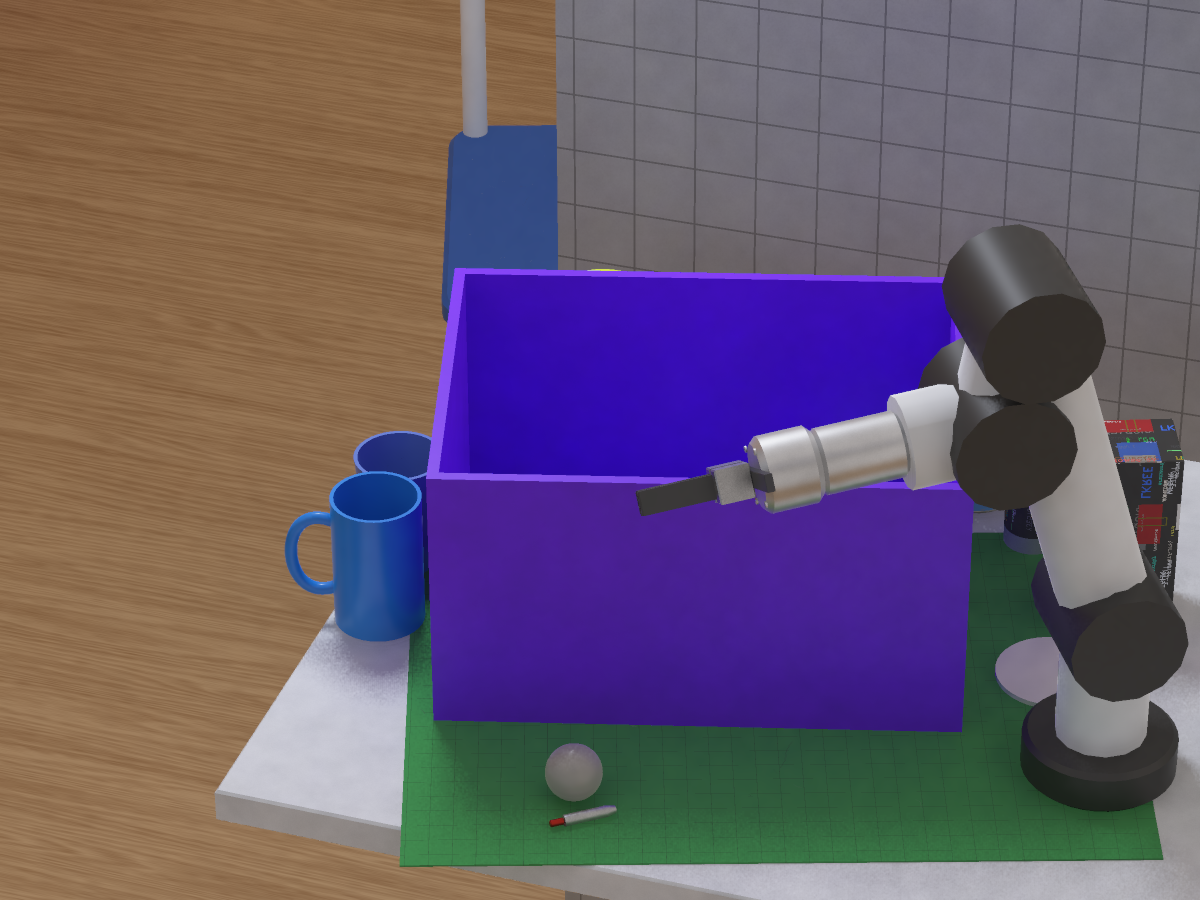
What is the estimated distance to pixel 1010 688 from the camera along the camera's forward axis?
3352 millimetres

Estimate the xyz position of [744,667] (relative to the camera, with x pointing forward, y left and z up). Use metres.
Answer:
(3.288, -0.108, -0.163)

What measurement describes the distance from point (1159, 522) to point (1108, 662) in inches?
9.31

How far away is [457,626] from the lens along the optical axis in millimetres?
3279

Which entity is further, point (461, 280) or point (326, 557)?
point (326, 557)

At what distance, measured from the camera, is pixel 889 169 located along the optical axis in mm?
3770

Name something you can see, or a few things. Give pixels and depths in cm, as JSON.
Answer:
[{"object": "plug", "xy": [584, 816], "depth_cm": 321.7}]

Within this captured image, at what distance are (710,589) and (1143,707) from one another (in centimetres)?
33.0

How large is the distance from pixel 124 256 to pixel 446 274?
103.6 cm

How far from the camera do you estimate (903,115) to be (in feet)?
12.260

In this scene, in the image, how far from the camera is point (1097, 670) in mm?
3162

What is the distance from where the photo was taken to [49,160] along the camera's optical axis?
19.396ft

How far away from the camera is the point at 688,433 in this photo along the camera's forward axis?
3.523 metres

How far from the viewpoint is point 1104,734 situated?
321.7cm

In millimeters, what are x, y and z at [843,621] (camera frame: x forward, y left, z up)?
(3261, -181, -127)

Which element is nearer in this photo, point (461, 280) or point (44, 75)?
point (461, 280)

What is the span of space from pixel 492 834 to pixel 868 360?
0.530m
